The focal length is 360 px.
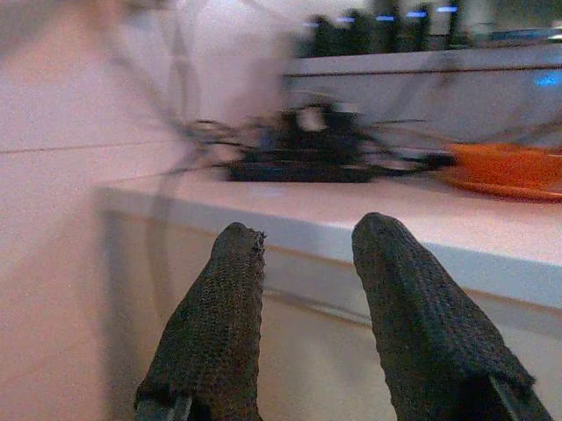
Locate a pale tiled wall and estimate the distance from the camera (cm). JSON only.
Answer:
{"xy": [79, 113], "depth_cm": 45.5}

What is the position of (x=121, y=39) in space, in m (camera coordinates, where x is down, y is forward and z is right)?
(-0.238, 0.488, -0.225)

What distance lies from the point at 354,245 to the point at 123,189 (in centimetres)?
44.1

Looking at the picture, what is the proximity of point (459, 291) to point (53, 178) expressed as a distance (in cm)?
49.5

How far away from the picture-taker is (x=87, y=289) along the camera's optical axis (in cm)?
50.0

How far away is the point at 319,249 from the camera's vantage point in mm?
341

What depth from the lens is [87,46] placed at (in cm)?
45.3

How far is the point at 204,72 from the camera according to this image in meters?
0.63

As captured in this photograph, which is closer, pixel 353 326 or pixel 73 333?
pixel 353 326

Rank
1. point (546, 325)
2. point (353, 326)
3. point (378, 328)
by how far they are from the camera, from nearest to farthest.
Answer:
point (378, 328)
point (546, 325)
point (353, 326)

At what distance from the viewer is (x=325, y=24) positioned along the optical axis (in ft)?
2.80

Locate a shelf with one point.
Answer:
[438, 57]

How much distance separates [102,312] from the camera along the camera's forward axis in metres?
0.53

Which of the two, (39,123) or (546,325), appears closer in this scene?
(546,325)

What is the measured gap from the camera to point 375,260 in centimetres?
8.6

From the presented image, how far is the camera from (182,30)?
573 mm

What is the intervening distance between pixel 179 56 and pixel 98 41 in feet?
0.45

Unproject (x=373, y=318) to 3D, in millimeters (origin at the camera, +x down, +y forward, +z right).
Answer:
(27, 90, 23)
